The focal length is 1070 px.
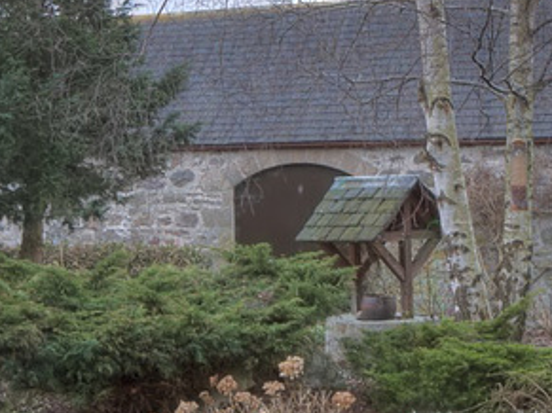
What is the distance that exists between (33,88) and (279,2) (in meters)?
5.36

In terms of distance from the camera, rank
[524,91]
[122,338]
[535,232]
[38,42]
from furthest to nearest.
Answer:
[535,232]
[38,42]
[524,91]
[122,338]

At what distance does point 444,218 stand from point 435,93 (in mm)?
951

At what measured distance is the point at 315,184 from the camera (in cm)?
1567

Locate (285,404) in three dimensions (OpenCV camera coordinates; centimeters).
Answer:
(5, 120, 648)

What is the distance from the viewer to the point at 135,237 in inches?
646

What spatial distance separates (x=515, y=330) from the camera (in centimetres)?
828

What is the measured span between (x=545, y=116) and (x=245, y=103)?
169 inches

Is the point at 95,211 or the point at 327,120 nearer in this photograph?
the point at 95,211

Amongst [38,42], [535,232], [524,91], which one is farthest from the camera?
[535,232]

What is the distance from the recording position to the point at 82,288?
7335 millimetres

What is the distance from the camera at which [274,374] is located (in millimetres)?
7266

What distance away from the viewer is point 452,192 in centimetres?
828

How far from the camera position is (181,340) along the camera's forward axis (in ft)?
20.7

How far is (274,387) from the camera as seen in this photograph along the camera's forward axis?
591 cm

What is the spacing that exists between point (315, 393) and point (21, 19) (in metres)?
6.40

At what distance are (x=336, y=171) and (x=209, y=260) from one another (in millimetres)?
2248

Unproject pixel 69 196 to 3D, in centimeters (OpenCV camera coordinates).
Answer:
(-248, -13, 1270)

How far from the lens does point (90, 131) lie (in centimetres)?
1219

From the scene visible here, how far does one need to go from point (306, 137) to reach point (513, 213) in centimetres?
701

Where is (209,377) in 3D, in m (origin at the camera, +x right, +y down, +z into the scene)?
(-0.42, 1.08, 6.69)

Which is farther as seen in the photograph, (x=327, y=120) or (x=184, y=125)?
(x=327, y=120)

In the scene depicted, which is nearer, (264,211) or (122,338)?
(122,338)
